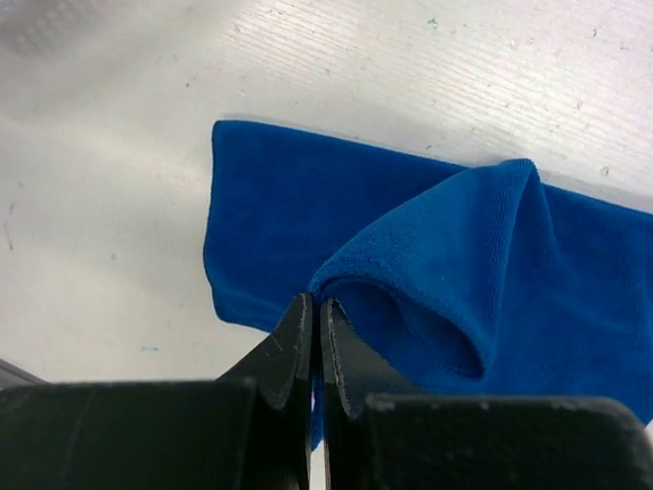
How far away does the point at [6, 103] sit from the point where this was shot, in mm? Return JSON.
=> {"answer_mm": 329}
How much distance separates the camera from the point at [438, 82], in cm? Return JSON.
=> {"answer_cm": 26.5}
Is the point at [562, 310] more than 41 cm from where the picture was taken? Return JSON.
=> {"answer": false}
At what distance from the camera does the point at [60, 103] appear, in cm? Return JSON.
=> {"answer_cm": 31.9}
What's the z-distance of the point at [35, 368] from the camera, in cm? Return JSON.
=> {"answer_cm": 39.3}
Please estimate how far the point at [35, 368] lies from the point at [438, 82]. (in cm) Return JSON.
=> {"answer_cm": 40.7}
